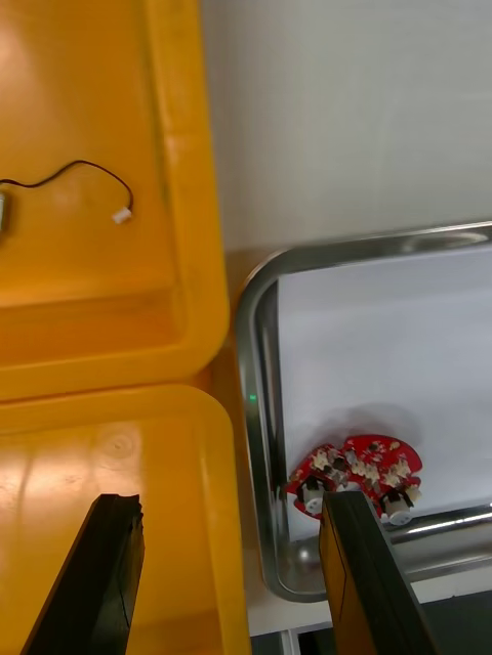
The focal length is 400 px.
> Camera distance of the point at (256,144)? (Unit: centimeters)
~20.3 cm
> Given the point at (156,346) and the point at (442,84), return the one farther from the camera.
the point at (442,84)
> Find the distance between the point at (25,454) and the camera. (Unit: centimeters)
~24.5 cm
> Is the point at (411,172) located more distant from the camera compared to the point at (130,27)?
yep
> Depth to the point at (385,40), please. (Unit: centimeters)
~19.4 cm
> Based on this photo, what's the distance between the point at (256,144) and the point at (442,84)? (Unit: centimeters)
~10.0 cm
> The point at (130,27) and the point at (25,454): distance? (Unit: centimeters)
~23.9 cm
